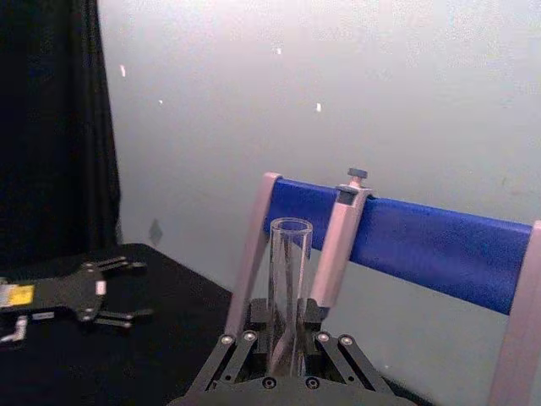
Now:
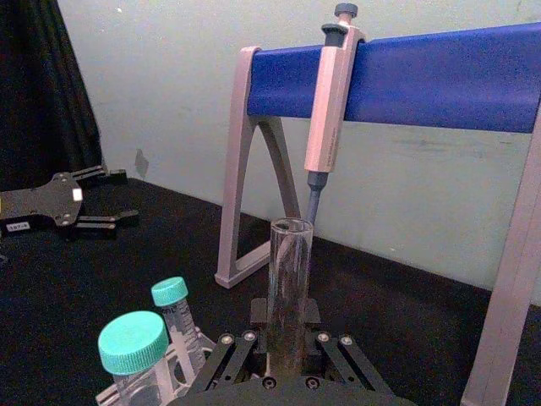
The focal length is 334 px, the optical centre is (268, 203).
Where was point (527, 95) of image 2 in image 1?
[503, 281]
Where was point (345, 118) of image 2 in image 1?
[350, 259]
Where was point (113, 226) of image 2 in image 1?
[129, 324]
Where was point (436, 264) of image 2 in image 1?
[428, 387]
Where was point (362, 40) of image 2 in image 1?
[370, 195]
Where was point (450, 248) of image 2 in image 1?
[441, 374]
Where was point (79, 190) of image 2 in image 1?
[102, 283]
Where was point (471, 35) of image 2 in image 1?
[458, 217]
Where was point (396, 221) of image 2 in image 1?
[392, 337]
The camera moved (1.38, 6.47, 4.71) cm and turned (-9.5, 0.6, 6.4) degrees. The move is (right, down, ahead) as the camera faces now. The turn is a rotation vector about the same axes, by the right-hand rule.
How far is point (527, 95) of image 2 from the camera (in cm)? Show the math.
In image 1: (503, 281)
Lens distortion: small
Corrected for the turn = (503, 281) rotated by (9.5, -0.6, -6.4) degrees = (498, 198)
Parallax in y = 198 - 95 = 103 px
Pixels from centre = 198 - 203 = -5 px
Depth = (focal length * move down - pixels from centre * move ahead) / parallax = (334 * 6.47 - (-5) * 4.71) / 103 = (2160.98 - (-23.55)) / 103 = 2184.53 / 103 = 21.2 cm
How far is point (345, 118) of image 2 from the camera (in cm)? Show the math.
In image 1: (350, 259)
Lens distortion: small
Corrected for the turn = (350, 259) rotated by (9.5, -0.6, -6.4) degrees = (348, 194)
Parallax in y = 194 - 118 = 76 px
Pixels from centre = 194 - 203 = -9 px
Depth = (focal length * move down - pixels from centre * move ahead) / parallax = (334 * 6.47 - (-9) * 4.71) / 76 = (2160.98 - (-42.39)) / 76 = 2203.37 / 76 = 29.0 cm
